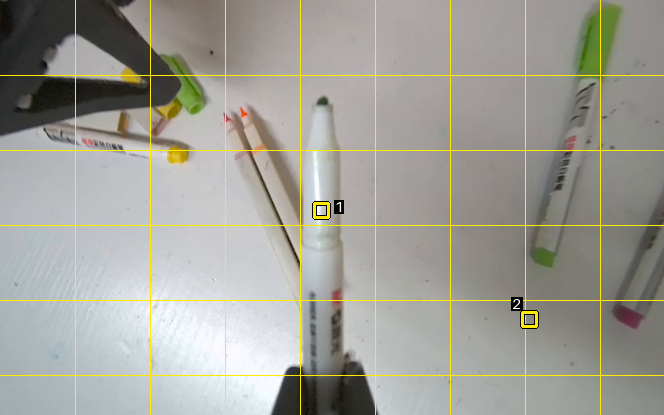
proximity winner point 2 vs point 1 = point 1
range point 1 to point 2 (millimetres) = 180
